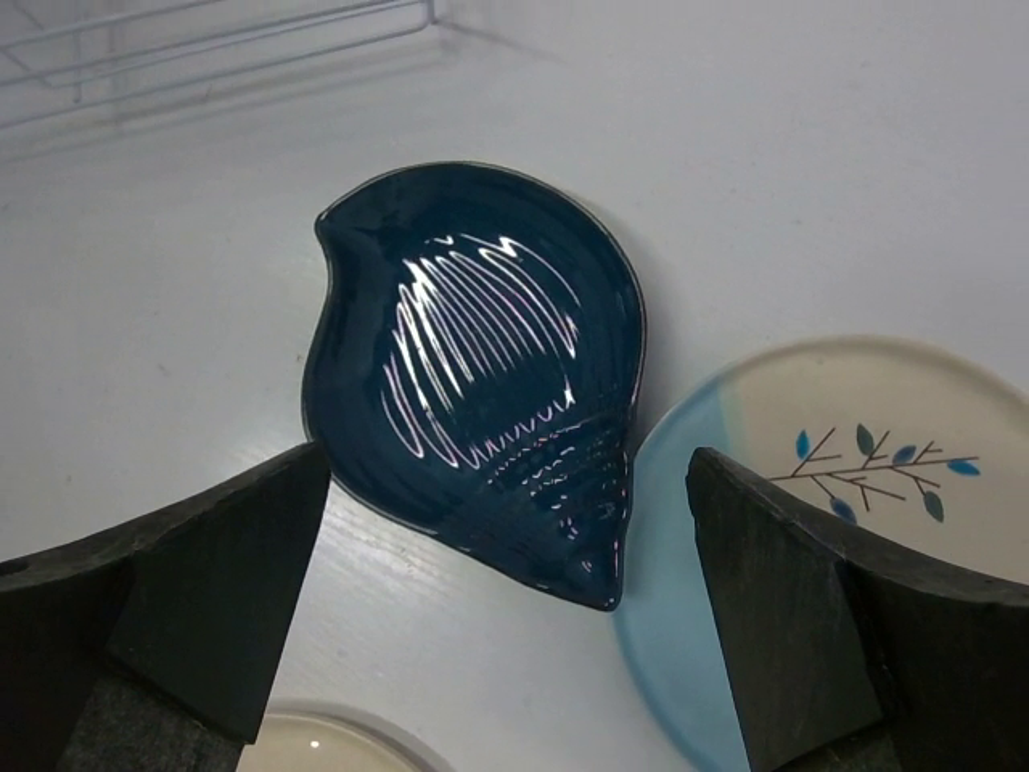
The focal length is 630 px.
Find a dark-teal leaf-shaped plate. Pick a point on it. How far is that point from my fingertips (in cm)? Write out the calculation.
Where the fingertips would meet: at (504, 461), depth ≈ 14.9 cm
Dark-teal leaf-shaped plate: at (476, 357), depth ≈ 27.8 cm
Ahead = object depth − fingertip depth = 27.8 − 14.9 = 12.9 cm
Right of the fingertips ≈ -1.7 cm
Down from the fingertips ≈ -2.9 cm
Distance = √(ahead² + right² + down²) = √(12.9² + (-1.7)² + (-2.9)²) = 13.3 cm
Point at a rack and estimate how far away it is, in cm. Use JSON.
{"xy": [76, 55], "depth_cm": 36.0}
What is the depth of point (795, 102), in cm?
29.9
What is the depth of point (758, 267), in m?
0.292
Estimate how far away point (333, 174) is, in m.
0.328
